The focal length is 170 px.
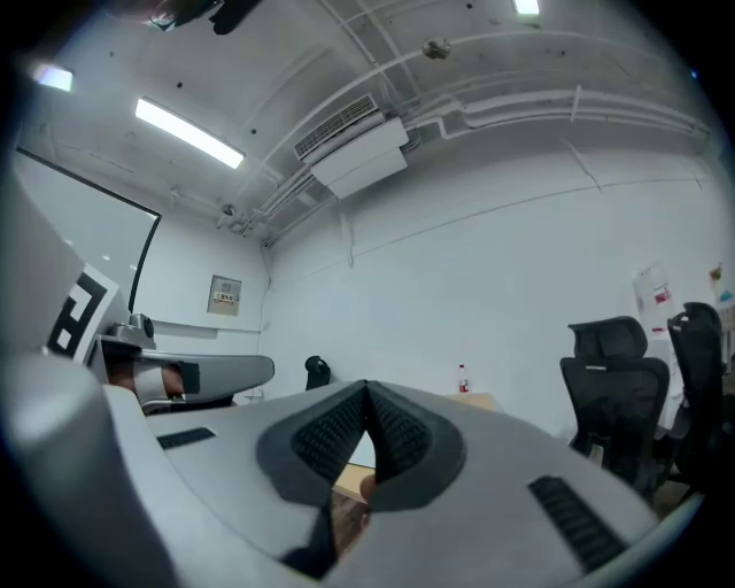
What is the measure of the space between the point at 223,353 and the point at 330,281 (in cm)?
186.9

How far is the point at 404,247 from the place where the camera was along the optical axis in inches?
62.38

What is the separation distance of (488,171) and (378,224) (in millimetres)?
1280

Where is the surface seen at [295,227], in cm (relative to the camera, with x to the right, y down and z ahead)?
(-122.1, -107.3, 259.9)

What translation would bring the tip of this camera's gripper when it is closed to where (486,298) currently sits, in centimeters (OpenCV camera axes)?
(87.3, -1.9, 104.3)

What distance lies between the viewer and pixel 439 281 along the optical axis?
1.36m

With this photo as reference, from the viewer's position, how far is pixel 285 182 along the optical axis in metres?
1.86

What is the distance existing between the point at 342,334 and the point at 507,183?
86.05 inches

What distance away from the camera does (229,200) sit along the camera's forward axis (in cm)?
186.8

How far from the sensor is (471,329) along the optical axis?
45.72 inches

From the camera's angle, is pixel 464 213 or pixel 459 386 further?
pixel 464 213

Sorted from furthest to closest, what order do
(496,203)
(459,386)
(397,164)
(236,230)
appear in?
(236,230) > (397,164) > (496,203) > (459,386)

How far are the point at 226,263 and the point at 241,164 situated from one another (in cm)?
143.8

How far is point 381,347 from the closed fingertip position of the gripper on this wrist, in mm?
1449

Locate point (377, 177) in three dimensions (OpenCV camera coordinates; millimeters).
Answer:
(75, -1259, 1667)

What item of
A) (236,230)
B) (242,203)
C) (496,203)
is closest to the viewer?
(496,203)

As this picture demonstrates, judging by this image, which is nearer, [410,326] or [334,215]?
[410,326]

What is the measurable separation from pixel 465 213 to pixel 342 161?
126.4 centimetres

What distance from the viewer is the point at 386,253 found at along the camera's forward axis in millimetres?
1673

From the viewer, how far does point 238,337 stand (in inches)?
84.80

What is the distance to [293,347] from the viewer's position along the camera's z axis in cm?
207.3

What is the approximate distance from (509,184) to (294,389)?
10.670 ft

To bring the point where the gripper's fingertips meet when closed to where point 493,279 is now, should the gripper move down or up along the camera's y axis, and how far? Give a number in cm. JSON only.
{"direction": "up", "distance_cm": 15.8}

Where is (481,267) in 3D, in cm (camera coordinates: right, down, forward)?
(87.0, -20.7, 120.7)

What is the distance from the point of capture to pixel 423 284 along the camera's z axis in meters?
1.42

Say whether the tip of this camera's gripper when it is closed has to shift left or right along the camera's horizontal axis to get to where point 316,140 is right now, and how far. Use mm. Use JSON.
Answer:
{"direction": "left", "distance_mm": 492}

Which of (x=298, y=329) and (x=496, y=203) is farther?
(x=298, y=329)
